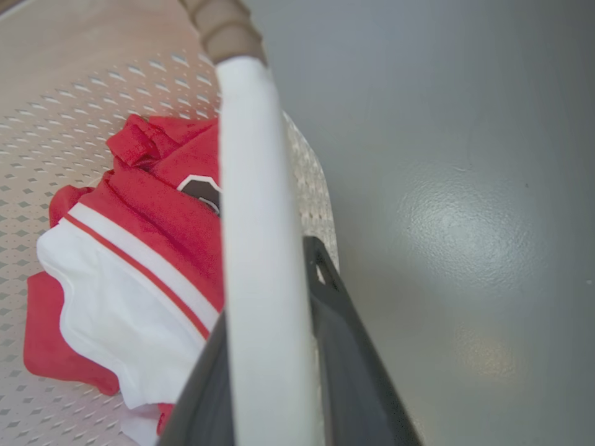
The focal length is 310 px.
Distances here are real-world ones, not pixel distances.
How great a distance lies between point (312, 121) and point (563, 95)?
138 mm

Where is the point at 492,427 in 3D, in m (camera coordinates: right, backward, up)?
(0.111, -0.175, -0.117)

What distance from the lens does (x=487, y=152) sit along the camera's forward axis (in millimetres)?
176

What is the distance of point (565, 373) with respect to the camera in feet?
0.564

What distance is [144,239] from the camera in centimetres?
15.1

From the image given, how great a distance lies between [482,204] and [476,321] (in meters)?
0.068

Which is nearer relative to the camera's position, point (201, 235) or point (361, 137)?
point (201, 235)

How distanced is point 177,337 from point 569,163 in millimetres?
221

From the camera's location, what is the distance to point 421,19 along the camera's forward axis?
18.6 cm

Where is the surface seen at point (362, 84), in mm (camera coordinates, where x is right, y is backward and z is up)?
(42, -197, 90)

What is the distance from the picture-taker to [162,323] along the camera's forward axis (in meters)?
0.146

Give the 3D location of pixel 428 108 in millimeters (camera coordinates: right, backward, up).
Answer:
(78, -185, 69)

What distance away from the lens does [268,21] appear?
0.219m

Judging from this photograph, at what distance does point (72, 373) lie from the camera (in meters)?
0.176

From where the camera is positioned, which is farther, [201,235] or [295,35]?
[295,35]

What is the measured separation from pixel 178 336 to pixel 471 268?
0.165m

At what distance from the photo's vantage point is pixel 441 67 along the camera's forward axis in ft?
0.600

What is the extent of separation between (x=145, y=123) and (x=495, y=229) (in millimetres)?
209

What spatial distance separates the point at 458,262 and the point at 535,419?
3.75 inches

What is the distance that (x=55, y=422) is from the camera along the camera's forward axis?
17.6 centimetres
